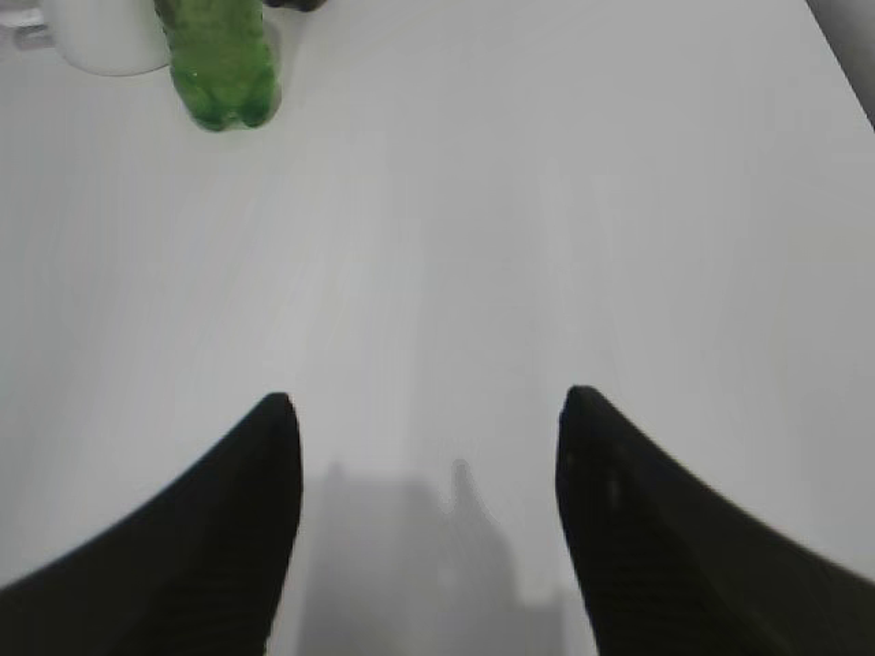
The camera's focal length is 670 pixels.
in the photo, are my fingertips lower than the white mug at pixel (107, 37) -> Yes.
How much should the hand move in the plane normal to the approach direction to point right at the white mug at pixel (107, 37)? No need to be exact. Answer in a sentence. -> Go 18cm to the left and 5cm up.
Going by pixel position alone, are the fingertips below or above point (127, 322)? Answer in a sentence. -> In the photo, the fingertips are below point (127, 322).
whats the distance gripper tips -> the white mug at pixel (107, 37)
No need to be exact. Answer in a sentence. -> Distance is 38cm.
